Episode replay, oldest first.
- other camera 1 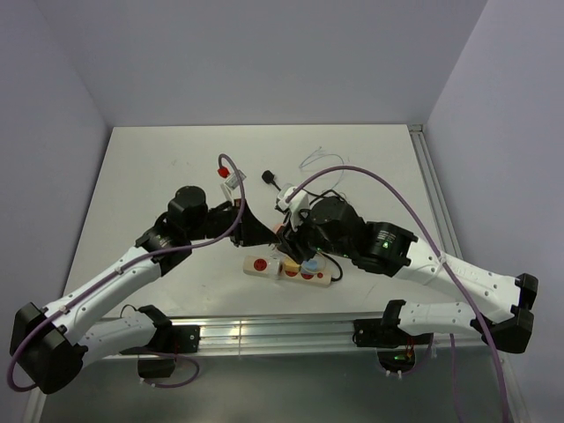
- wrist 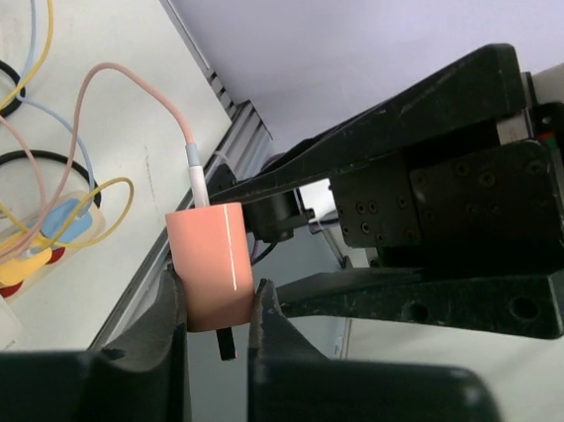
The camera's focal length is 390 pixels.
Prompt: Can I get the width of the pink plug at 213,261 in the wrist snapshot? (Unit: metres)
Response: 0.025 m

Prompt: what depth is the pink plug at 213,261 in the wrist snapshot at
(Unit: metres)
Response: 0.131 m

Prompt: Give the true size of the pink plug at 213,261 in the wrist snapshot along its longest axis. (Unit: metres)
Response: 0.041 m

